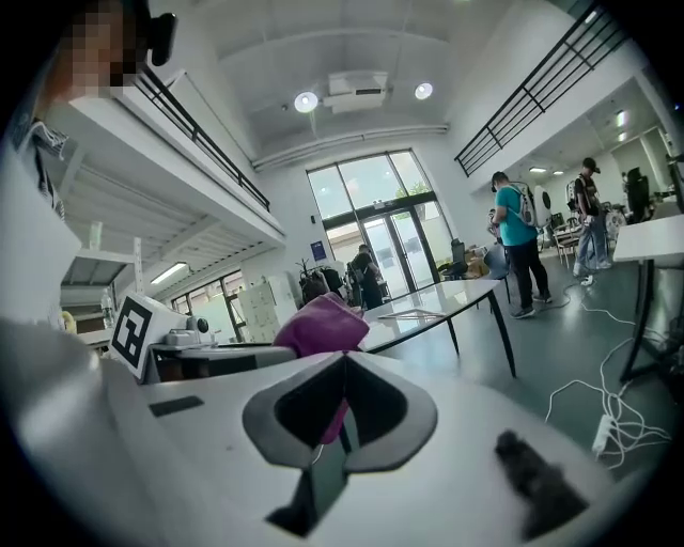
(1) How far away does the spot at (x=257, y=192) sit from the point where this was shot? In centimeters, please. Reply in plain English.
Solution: From the lens, the spot at (x=257, y=192) is about 347.7 centimeters away.
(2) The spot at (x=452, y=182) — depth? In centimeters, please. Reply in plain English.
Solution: Along the camera's viewing axis, the spot at (x=452, y=182) is 419.6 centimeters out.
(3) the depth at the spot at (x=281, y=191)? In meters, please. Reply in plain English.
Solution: The depth of the spot at (x=281, y=191) is 4.119 meters.
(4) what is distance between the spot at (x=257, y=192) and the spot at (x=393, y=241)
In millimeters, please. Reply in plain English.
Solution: A string stretched from the spot at (x=257, y=192) to the spot at (x=393, y=241) would measure 3820 millimeters.
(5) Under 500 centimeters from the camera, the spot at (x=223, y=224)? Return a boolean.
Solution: True
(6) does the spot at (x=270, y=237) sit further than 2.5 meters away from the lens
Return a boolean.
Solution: True
